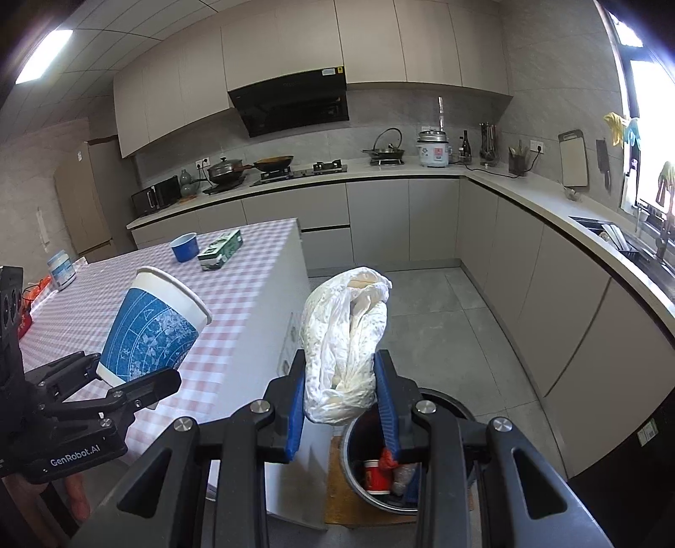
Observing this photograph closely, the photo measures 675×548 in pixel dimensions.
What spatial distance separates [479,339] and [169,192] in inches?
106.13

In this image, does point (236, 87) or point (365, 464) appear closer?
point (365, 464)

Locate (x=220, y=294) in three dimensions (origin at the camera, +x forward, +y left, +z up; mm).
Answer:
(416, 209, -5)

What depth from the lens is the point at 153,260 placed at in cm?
63.1

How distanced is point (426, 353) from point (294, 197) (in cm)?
130.2

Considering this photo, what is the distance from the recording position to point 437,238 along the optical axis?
1.820 meters

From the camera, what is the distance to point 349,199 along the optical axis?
1683 mm

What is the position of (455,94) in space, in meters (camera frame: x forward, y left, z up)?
(1.554, -0.969, 1.656)

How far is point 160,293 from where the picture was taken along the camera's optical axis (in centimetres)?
13.5

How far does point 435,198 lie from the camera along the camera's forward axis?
64.53 inches

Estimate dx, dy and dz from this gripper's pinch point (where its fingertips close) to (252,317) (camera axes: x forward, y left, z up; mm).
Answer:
(238, 131, -2)

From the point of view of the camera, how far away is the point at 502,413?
923 millimetres

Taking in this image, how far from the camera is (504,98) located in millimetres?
1316

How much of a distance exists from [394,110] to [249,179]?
1348 millimetres

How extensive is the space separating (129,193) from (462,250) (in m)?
3.100

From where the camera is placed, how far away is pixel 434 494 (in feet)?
0.137

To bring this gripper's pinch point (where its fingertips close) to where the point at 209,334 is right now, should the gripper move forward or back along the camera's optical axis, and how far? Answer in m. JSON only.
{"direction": "forward", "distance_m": 0.199}

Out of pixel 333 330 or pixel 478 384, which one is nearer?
pixel 333 330

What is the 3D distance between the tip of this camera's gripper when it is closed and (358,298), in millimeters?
34

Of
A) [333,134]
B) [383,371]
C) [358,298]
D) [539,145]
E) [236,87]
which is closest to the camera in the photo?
[383,371]

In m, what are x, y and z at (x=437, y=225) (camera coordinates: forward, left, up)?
(1.755, -0.706, 0.479)

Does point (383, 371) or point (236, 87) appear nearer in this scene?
point (383, 371)

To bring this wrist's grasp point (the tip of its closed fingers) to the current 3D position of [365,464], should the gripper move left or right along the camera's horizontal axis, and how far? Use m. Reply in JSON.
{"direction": "right", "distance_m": 0.053}

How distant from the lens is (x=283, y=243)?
0.566 meters

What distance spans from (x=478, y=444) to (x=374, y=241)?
73.23 inches

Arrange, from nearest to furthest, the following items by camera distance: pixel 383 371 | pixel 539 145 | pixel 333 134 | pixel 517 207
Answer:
pixel 383 371, pixel 517 207, pixel 539 145, pixel 333 134

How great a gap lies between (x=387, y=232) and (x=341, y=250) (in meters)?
0.366
